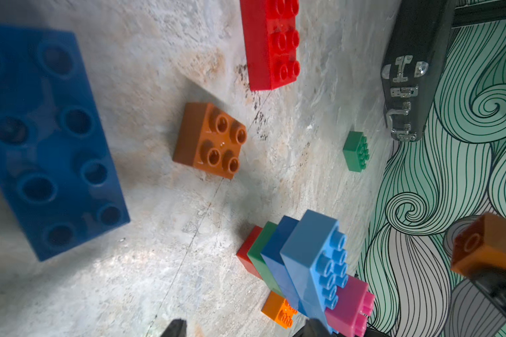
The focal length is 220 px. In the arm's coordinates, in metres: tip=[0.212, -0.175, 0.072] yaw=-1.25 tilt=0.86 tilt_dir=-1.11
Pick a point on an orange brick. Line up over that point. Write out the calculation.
Orange brick: at (212, 135)
Going straight down, the gripper lands at: (161, 262)
Offset right in the image ≈ 0.028 m
Offset up in the image ≈ 0.070 m
Image right, in the arm's axes = (cos(yaw), sin(yaw)) = (cos(-1.25), sin(-1.25)) = (0.315, -0.949)
Image up, in the arm's axes = (-sin(yaw), cos(yaw)) = (0.949, 0.315)
Move = offset right * image right + offset up * image up = 0.028 * (0.315, -0.949) + 0.070 * (0.949, 0.315) = (0.075, -0.005) m
Target = tip + move = (0.212, -0.175) + (0.075, -0.005) = (0.287, -0.180) m
Distance to move = sqrt(0.075^2 + (-0.005)^2) = 0.075 m
Lined up to begin with (within 0.02 m)? 0.075 >= 0.02, so no
